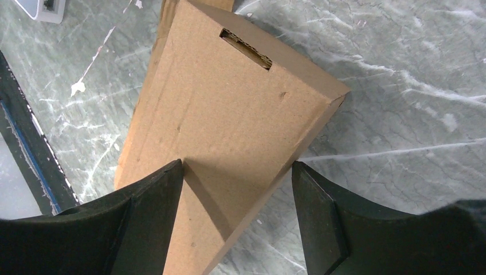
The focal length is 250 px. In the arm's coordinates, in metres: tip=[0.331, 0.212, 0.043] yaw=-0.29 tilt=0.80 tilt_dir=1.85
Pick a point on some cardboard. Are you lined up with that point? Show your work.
Cardboard: pixel (240, 101)
Where the gripper would land if lowered vertically: (237, 167)
Error right in the picture: about 0.013 m
Error up in the picture: about 0.040 m
Picture right, in the arm's axes = (cos(yaw), sin(yaw)) = (cos(-0.29), sin(-0.29)) = (0.958, -0.286)
Picture up, in the arm's axes = (-sin(yaw), cos(yaw)) = (0.286, 0.958)
Move = error right * picture right + error up * picture up = 0.013 * (0.958, -0.286) + 0.040 * (0.286, 0.958) = (0.024, 0.035) m
Target = tip + move = (0.331, 0.212) + (0.024, 0.035) = (0.355, 0.247) m
Length of the move = sqrt(0.024^2 + 0.035^2) = 0.042 m
Lined up (within 0.02 m)? 0.042 >= 0.02, so no
